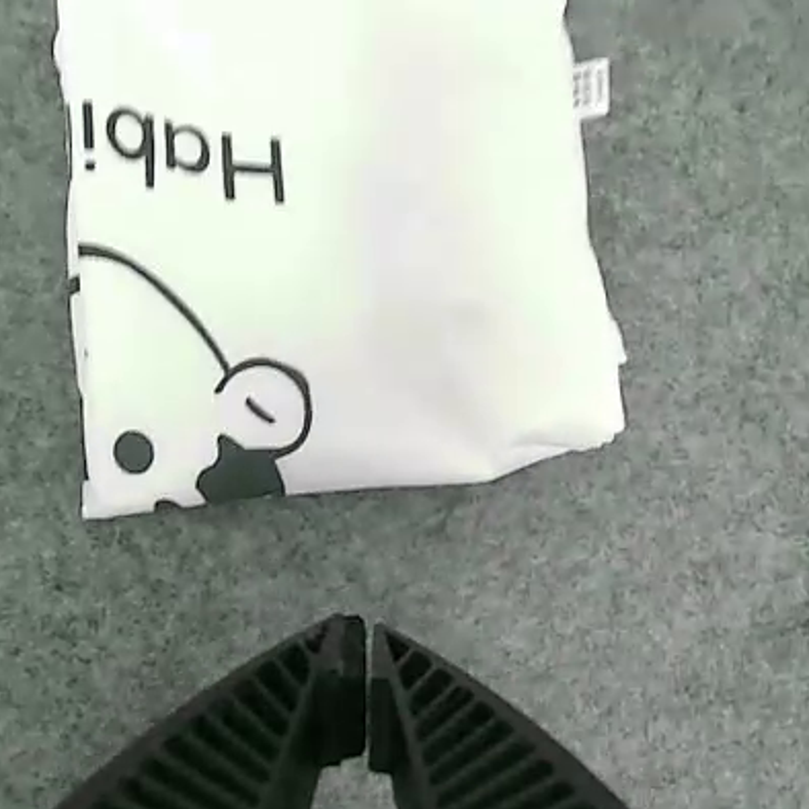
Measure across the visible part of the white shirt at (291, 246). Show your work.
Actual size: about 13.9 cm
Edges: (68, 260), (588, 228)
Size in the image = sqrt((588 - 68)^2 + (260 - 228)^2) = 521 px
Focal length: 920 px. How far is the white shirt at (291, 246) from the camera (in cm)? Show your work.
Depth = focal length * actual size / size in the image = 920 * 13.9 / 521 = 24.5 cm
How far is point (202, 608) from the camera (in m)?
0.249
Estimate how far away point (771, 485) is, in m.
0.298
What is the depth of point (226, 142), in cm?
25.1
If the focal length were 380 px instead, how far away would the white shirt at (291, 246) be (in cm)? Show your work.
Depth = focal length * actual size / size in the image = 380 * 13.9 / 521 = 10.1 cm
